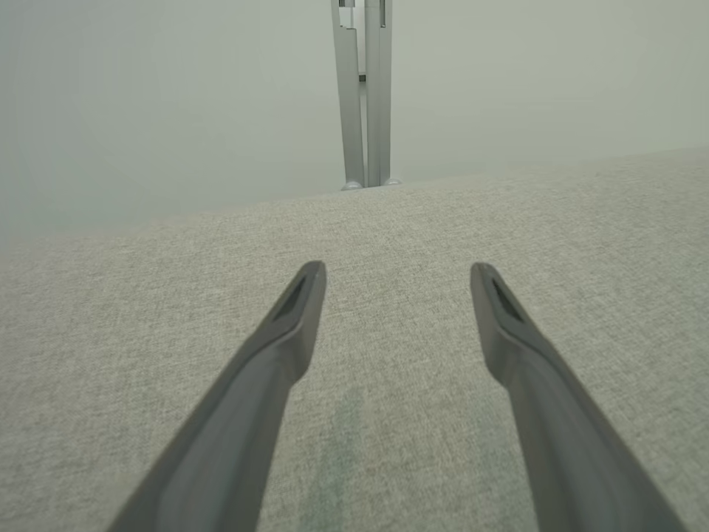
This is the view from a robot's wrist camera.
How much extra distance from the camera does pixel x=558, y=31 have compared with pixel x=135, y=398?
38.0cm

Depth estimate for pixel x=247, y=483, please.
6.5cm

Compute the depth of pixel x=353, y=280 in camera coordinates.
19.2cm

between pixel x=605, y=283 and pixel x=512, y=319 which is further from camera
pixel x=605, y=283

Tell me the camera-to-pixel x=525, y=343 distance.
7.3cm

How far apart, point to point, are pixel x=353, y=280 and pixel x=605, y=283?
13.1cm

